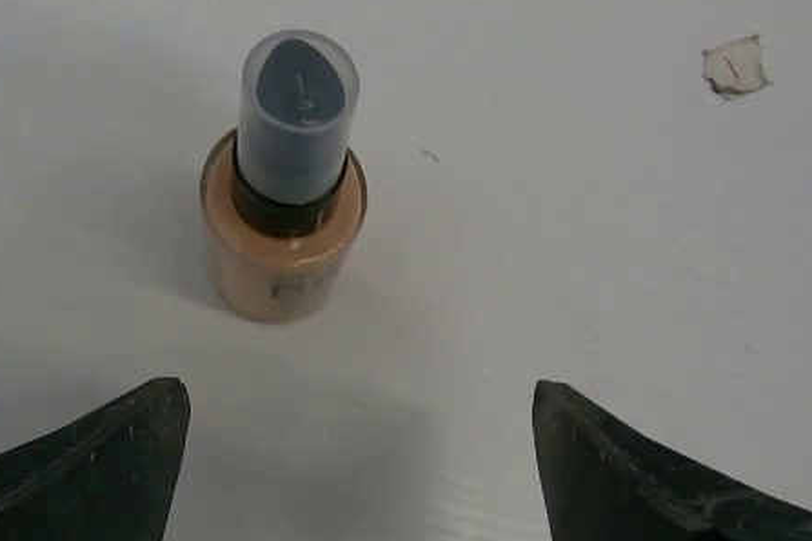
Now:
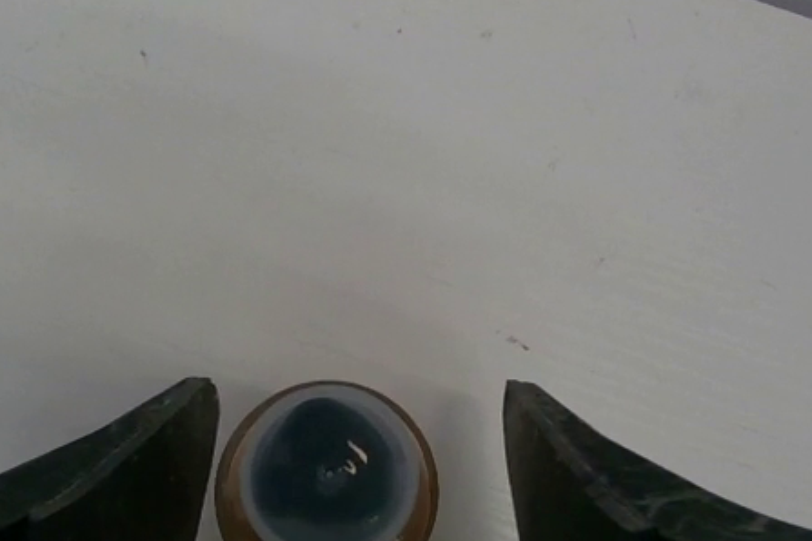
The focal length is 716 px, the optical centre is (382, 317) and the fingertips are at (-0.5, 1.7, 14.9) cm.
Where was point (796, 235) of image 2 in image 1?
[651, 88]
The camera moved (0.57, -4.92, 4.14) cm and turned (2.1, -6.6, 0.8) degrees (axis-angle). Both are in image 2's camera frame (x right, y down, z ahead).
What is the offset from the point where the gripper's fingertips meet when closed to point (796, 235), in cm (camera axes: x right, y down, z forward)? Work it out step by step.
Match in image 1: (651, 88)
Lens distortion: small
With the camera's turn undone = (651, 88) rotated by (-2.1, 6.6, -0.8) degrees = (743, 101)
Disparity in y = 101 - 235 = -134 px
Pixels from centre = 101 - 317 = -216 px
Depth = (focal length · move down - pixels from centre · move ahead) / disparity = (716 · (-4.92) - (-216) · 4.14) / (-134) = (-3522.72 - (-894.24)) / (-134) = -2628.48 / (-134) = 19.6 cm
Right of the camera ≈ 11.5 cm
Down from the camera ≈ -2.3 cm
Offset = (right, down, depth) - fingertips = (11.5, -2.3, 19.6) - (-0.5, 1.7, 14.9) = (12.0, -4.0, 4.7) cm
Would the fingertips close on that exact spot? no
